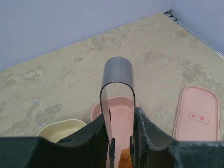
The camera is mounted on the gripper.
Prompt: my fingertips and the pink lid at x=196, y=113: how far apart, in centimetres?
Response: 28.0 cm

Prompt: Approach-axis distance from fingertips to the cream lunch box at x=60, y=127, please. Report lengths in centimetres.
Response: 5.8 cm

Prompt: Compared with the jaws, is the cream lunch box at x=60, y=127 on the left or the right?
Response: Left

